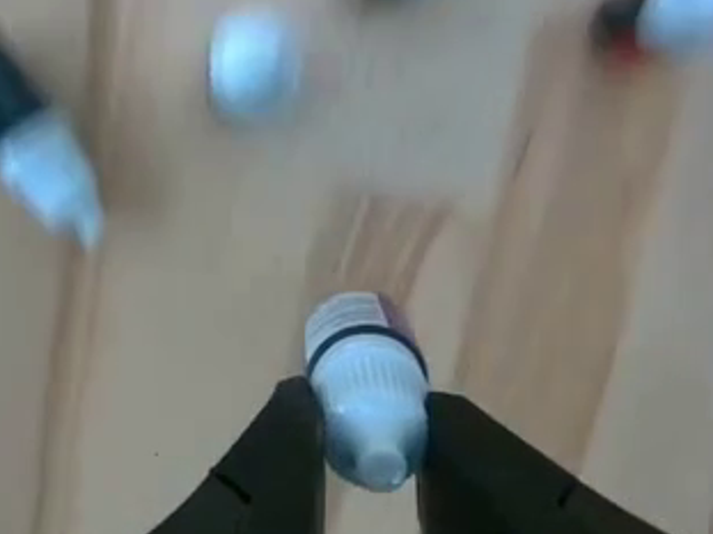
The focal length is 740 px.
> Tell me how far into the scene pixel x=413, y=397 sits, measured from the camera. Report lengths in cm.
Approximately 9.7 cm.
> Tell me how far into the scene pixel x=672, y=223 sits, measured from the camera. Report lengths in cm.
Approximately 20.1 cm.
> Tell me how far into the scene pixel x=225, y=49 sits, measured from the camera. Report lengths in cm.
Approximately 13.7 cm.
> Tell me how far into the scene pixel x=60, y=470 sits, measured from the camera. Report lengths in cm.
Approximately 17.8 cm.
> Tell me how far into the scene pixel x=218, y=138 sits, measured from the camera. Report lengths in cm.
Approximately 17.4 cm.
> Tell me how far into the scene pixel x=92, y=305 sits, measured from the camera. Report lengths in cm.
Approximately 17.4 cm.
